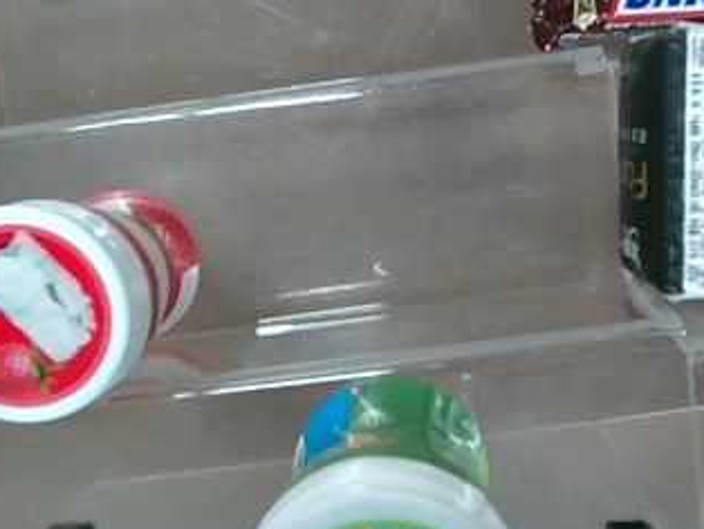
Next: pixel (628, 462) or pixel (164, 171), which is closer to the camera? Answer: Pixel (628, 462).
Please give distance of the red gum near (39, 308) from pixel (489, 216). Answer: 208 mm.
